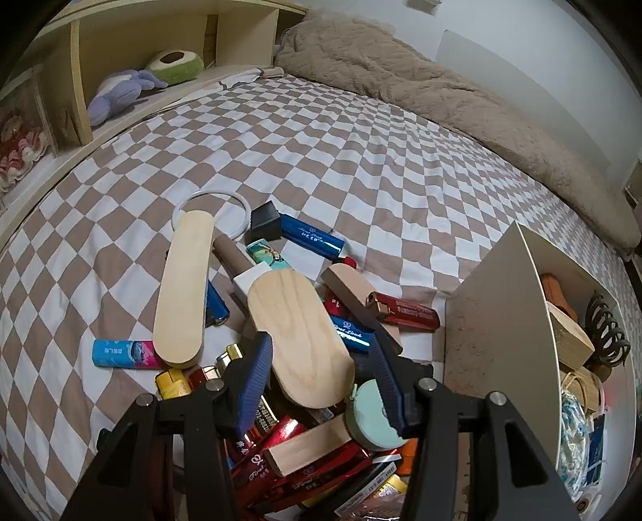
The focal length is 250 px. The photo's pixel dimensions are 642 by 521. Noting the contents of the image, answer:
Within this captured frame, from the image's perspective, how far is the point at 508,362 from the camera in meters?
0.11

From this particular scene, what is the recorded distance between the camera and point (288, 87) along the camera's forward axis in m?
0.53

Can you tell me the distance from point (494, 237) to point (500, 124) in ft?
2.13

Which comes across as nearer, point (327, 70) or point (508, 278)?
point (508, 278)

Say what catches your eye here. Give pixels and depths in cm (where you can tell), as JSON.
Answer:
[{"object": "checkered bed sheet", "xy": [341, 160], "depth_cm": 34.7}, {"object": "mint round case", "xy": [367, 425], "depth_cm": 12.1}, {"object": "pale wooden oval board", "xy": [297, 321]}, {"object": "beige container", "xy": [498, 321], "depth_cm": 13.7}, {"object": "tan fluffy blanket", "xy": [462, 92], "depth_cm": 57.8}]

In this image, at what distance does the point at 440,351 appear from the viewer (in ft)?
0.65

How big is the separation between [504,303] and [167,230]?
0.29m

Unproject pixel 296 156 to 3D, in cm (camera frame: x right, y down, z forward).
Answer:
(-3.1, -17.1, 32.5)

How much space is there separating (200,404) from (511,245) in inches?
8.17

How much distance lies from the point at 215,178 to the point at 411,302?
254mm

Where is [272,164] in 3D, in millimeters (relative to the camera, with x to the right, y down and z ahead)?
(-60, -146, 299)

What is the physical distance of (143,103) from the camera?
1.090ft

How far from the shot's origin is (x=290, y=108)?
1.418 ft

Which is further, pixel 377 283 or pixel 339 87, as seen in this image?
pixel 339 87

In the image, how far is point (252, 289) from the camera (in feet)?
0.49

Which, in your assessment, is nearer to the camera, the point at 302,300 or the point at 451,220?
the point at 302,300

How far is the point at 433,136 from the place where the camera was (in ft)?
1.73

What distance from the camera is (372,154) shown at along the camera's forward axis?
37.9cm
